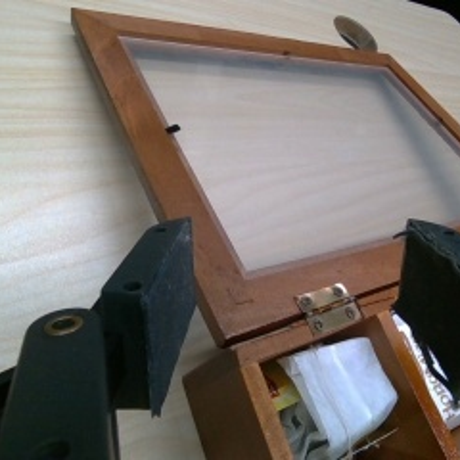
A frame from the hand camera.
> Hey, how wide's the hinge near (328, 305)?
about 0.016 metres
